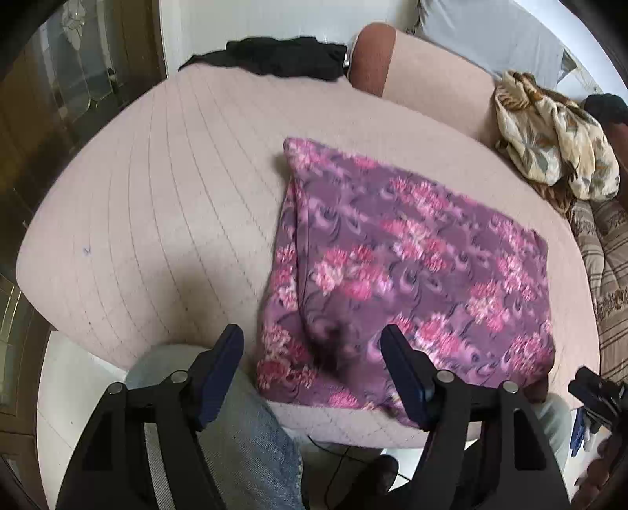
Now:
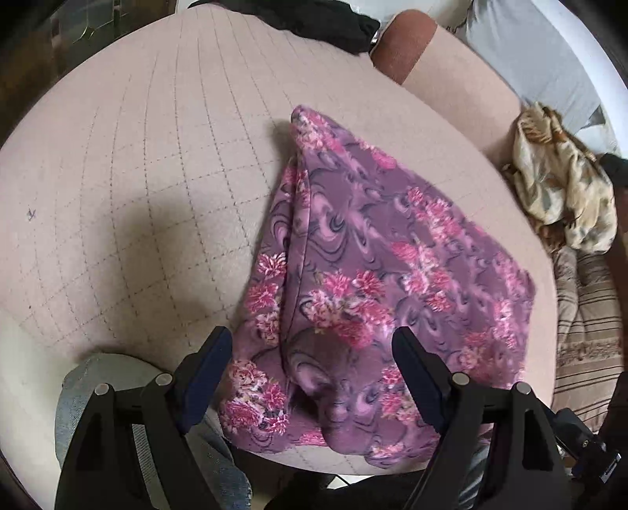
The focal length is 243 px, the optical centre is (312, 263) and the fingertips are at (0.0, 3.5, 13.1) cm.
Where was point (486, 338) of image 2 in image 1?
[494, 290]
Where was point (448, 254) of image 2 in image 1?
[439, 225]
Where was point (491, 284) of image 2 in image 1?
[491, 243]
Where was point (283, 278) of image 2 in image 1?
[295, 261]
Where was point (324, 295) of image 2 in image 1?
[327, 265]
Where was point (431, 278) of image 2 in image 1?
[424, 245]
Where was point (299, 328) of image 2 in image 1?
[310, 291]
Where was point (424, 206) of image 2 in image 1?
[409, 191]
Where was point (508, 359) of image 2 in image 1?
[528, 310]
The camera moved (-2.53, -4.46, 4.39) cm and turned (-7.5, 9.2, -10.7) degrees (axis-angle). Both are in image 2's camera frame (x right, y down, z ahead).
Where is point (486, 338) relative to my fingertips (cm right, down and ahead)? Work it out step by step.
Same point in image 1: (494, 290)
Lens distortion: too large to triangulate
Depth ≈ 18.7 cm
Right of the camera ≈ 17.2 cm
Down from the camera ≈ 7.5 cm
Offset = (right, down, depth) - fingertips = (17.2, 7.5, 18.7) - (0.0, 3.5, 13.1) = (17.2, 4.0, 5.6) cm
Between the fingers? no
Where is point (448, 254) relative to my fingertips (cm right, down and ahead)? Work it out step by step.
Same point in image 1: (439, 225)
Lens distortion: significant, but it mostly cancels in the depth
Without the rotation = (439, 225) rotated by (7.5, -9.2, 10.7) degrees = (402, 215)
Parallax in x = 402 - 448 = -46 px
Pixels from centre = 402 - 312 = 90 px
Depth = (focal length × move right - pixels from centre × move ahead) / parallax = (243 × (-2.53) - 90 × 4.39) / (-46) = (-614.79 - 395.1) / (-46) = -1009.89 / (-46) = 22.0 cm
Right of the camera ≈ 13.8 cm
Down from the camera ≈ -0.9 cm
Offset = (right, down, depth) - fingertips = (13.8, -0.9, 22.0) - (0.0, 3.5, 13.1) = (13.8, -4.4, 8.9) cm
Between the fingers? no
